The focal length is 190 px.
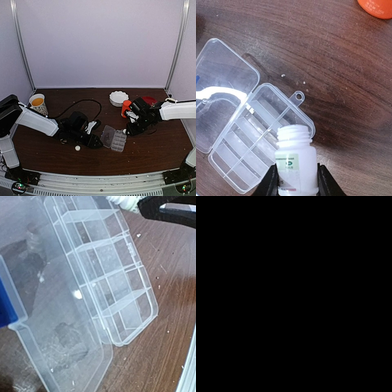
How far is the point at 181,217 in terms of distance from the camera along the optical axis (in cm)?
13.8

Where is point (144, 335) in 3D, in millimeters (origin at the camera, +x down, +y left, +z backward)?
(40, -46, -187)

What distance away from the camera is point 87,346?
0.13m

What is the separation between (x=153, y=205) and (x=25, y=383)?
15.1 centimetres

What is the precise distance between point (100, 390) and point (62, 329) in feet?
0.19

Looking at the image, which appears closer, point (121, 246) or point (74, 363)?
point (74, 363)

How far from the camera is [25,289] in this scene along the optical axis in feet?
0.34

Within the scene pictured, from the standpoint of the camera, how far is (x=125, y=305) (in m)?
0.15

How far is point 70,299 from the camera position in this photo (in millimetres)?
127

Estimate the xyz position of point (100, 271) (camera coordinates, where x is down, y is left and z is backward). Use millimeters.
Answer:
(-16, -2, -141)

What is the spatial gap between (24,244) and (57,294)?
3.8cm

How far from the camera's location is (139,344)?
0.589ft

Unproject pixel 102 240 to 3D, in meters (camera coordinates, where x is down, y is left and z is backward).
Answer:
(-0.042, -0.004, -0.149)

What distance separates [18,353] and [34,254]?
0.06 meters

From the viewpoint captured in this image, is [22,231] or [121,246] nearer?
[22,231]

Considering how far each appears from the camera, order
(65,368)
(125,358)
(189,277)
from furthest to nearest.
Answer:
1. (189,277)
2. (125,358)
3. (65,368)

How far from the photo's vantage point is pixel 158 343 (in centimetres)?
20.4

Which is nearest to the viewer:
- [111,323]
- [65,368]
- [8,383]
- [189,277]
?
[8,383]

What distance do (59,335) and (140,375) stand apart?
0.10 m

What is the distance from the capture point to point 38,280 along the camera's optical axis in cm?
11.1

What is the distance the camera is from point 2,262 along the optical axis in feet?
0.22

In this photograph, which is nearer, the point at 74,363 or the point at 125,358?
the point at 74,363

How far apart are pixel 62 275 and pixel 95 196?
7.7cm
